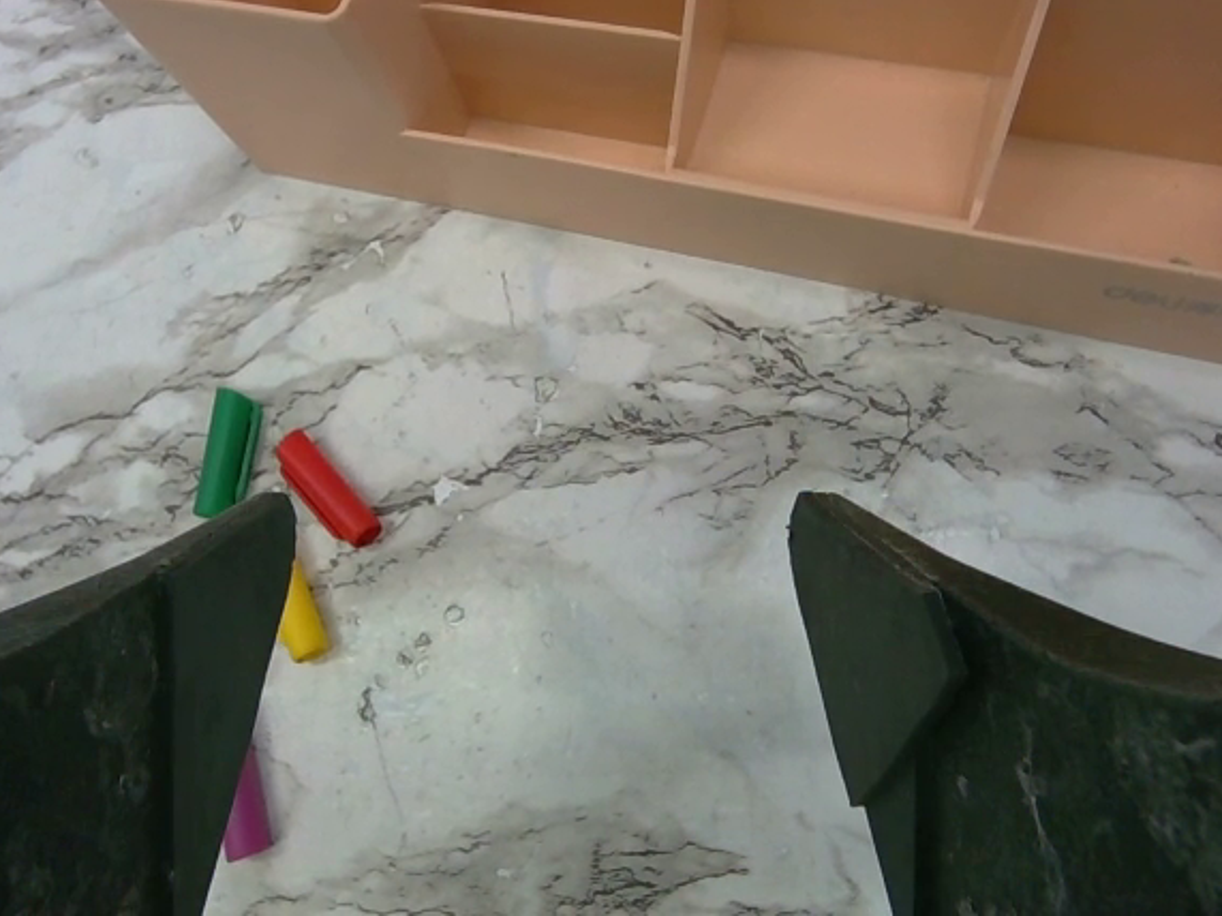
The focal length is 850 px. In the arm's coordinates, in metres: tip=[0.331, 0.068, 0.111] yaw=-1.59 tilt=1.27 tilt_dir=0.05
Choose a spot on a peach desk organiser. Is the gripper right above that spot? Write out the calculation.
Peach desk organiser: pixel (976, 101)
Where the gripper would land: (620, 594)
Offset right in the picture ≈ 0.110 m
Offset up in the picture ≈ 0.127 m
Picture right, in the arm's axes = (cos(yaw), sin(yaw)) = (cos(-1.59), sin(-1.59)) = (-0.019, -1.000)
Picture up, in the arm's axes = (-sin(yaw), cos(yaw)) = (1.000, -0.019)
Move = offset right × picture right + offset up × picture up = 0.110 × (-0.019, -1.000) + 0.127 × (1.000, -0.019) = (0.125, -0.112) m
New position = tip + move = (0.331, 0.068) + (0.125, -0.112) = (0.456, -0.044) m
Length of the move = √(0.125² + (-0.112)²) = 0.168 m
Lined up (within 0.02 m)? 0.168 ≥ 0.02, so no
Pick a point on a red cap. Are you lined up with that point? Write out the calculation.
Red cap: pixel (307, 471)
Where the gripper would land: (620, 594)
Offset right in the picture ≈ -0.093 m
Offset up in the picture ≈ 0.038 m
Picture right, in the arm's axes = (cos(yaw), sin(yaw)) = (cos(-1.59), sin(-1.59)) = (-0.019, -1.000)
Picture up, in the arm's axes = (-sin(yaw), cos(yaw)) = (1.000, -0.019)
Move = offset right × picture right + offset up × picture up = -0.093 × (-0.019, -1.000) + 0.038 × (1.000, -0.019) = (0.040, 0.092) m
New position = tip + move = (0.331, 0.068) + (0.040, 0.092) = (0.371, 0.160) m
Length of the move = √(0.040² + 0.092²) = 0.100 m
Lined up (within 0.02 m)? 0.100 ≥ 0.02, so no
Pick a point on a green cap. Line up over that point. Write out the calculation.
Green cap: pixel (236, 422)
Where the gripper would land: (620, 594)
Offset right in the picture ≈ -0.120 m
Offset up in the picture ≈ 0.057 m
Picture right, in the arm's axes = (cos(yaw), sin(yaw)) = (cos(-1.59), sin(-1.59)) = (-0.019, -1.000)
Picture up, in the arm's axes = (-sin(yaw), cos(yaw)) = (1.000, -0.019)
Move = offset right × picture right + offset up × picture up = -0.120 × (-0.019, -1.000) + 0.057 × (1.000, -0.019) = (0.059, 0.119) m
New position = tip + move = (0.331, 0.068) + (0.059, 0.119) = (0.390, 0.187) m
Length of the move = √(0.059² + 0.119²) = 0.133 m
Lined up before the move (within 0.02 m)? 0.133 ≥ 0.02, so no
